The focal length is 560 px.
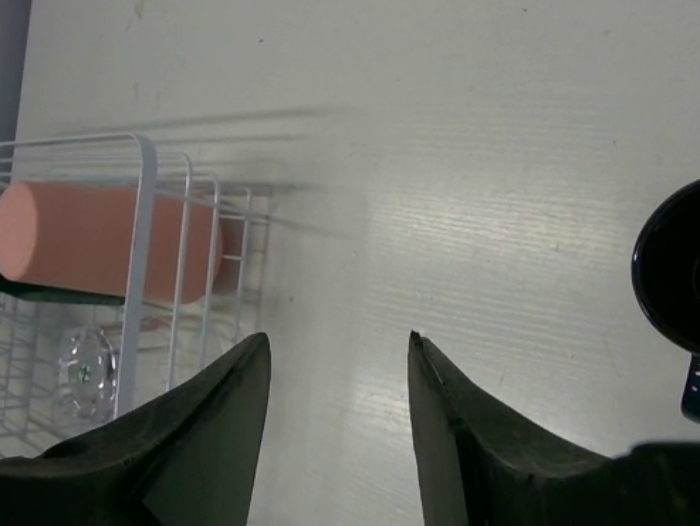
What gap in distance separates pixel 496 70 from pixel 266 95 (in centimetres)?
18.4

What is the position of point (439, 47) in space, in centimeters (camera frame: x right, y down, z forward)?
(5.4, -12.9, 33.7)

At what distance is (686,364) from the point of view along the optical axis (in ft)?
0.812

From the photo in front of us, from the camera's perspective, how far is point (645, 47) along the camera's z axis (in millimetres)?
268

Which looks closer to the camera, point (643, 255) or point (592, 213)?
point (643, 255)

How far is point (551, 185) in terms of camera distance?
0.290 m

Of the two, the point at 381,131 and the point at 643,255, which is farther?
the point at 381,131

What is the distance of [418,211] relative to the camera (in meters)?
0.338

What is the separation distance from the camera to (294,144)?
1.325 ft

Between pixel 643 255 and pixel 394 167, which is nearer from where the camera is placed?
pixel 643 255

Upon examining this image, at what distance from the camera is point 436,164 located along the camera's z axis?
33.3 centimetres

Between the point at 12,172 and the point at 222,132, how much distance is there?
38.5cm

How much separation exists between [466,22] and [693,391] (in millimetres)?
236

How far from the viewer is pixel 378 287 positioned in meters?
0.353

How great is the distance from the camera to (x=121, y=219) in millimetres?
357

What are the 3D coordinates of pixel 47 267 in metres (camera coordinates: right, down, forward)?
(-0.180, 0.003, 0.332)

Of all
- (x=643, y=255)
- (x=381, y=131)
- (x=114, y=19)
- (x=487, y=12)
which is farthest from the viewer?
(x=114, y=19)

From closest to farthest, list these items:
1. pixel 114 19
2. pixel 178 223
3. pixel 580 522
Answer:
pixel 580 522 < pixel 178 223 < pixel 114 19

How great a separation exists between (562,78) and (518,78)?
0.079 ft

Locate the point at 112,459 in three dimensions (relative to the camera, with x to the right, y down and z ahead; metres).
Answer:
(-0.029, 0.024, 0.067)

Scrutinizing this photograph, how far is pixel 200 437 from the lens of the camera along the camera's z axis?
86 millimetres

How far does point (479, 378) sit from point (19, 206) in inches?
11.33

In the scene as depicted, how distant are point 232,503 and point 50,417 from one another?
59.5cm
